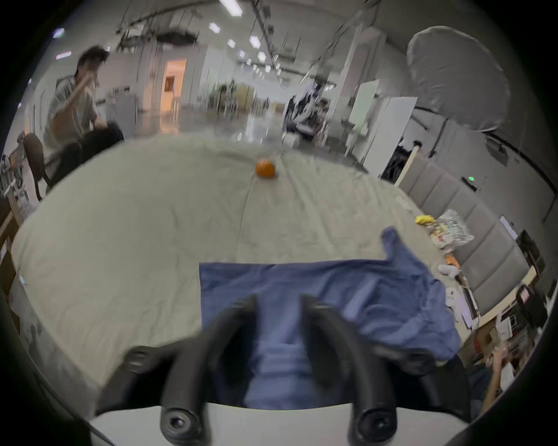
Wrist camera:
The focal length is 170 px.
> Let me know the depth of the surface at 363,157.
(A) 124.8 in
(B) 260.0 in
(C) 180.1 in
A
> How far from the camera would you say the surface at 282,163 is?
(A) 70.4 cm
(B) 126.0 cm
A
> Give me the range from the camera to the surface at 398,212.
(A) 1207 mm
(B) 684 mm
B
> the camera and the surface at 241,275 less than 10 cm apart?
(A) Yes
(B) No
B
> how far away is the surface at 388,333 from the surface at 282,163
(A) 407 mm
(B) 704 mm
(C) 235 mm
B
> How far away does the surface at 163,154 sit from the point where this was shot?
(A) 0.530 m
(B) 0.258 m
A
